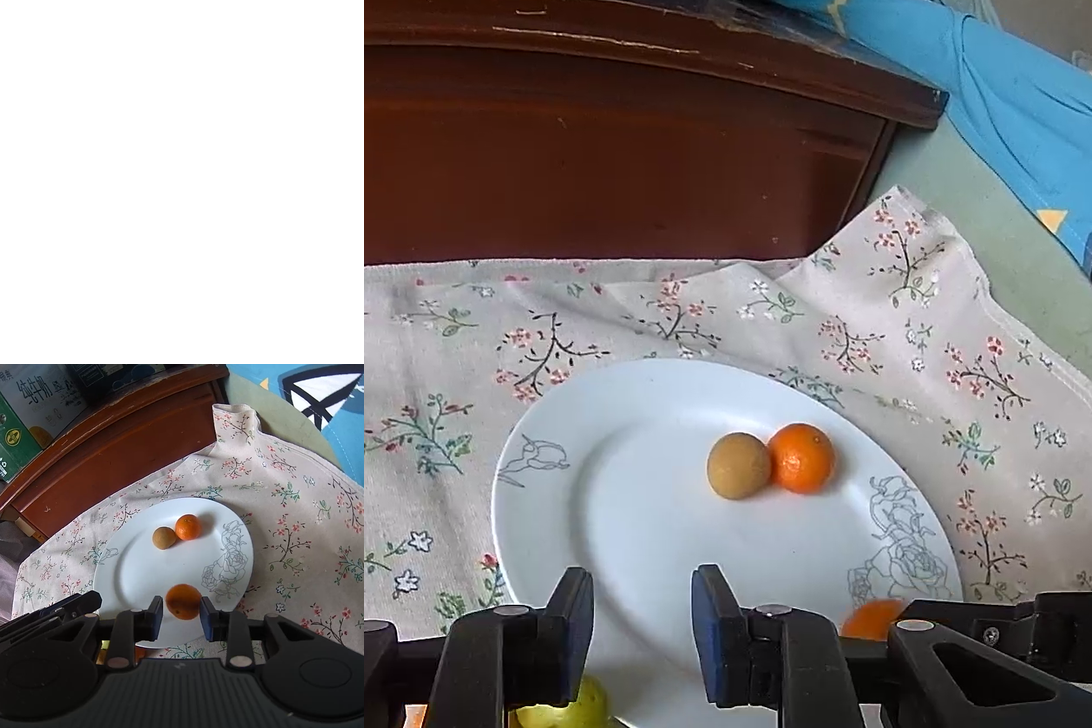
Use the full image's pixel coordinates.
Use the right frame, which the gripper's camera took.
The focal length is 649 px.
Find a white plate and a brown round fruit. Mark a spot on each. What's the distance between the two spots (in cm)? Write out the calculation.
White plate: at (644, 521), depth ≈ 25.6 cm
Brown round fruit: at (738, 465), depth ≈ 26.9 cm
Gap in the image plane ≈ 4.5 cm
Depth gap = 26.9 − 25.6 = 1.3 cm
Distance = √(gap in the image plane² + depth gap²) = √(4.5² + 1.3²) = 4.7 cm
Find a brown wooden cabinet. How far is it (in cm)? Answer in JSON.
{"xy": [489, 141], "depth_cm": 29.0}
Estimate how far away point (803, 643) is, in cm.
9.2
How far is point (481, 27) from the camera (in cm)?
23.2
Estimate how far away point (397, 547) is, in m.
0.225
